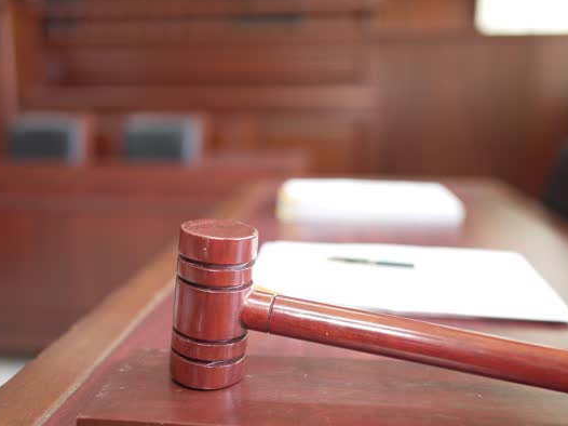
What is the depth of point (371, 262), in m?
0.62
